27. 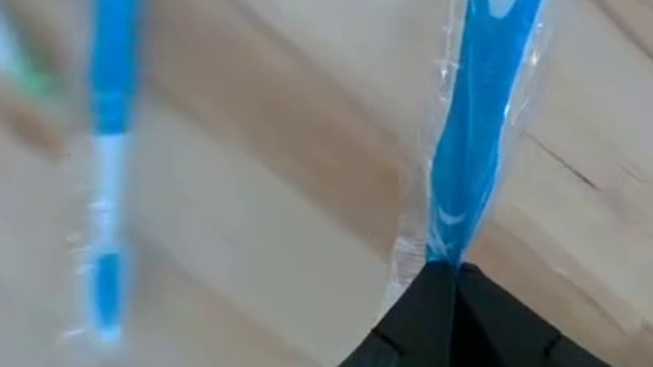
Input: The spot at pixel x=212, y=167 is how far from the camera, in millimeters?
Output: Around 186 mm
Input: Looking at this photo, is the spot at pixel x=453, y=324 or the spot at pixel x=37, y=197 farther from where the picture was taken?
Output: The spot at pixel x=37, y=197
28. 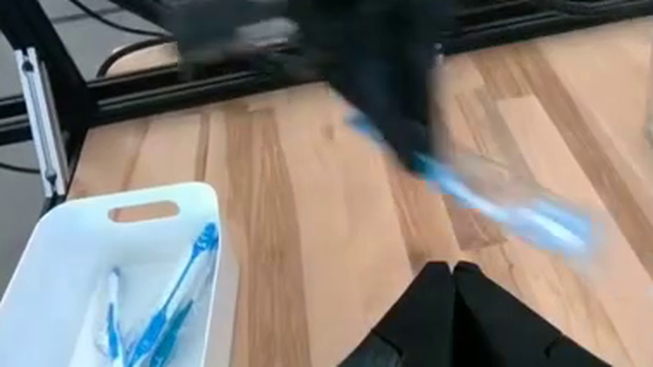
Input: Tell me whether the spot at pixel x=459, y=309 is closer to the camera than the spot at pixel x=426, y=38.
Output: Yes
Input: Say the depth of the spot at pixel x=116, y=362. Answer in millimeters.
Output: Around 413 mm
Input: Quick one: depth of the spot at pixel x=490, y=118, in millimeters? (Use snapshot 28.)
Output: Around 561 mm
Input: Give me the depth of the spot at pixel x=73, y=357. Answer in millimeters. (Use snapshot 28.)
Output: Around 437 mm
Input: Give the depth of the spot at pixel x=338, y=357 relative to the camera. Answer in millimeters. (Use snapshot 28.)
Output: Around 405 mm
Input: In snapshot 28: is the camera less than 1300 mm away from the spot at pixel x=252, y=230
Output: Yes
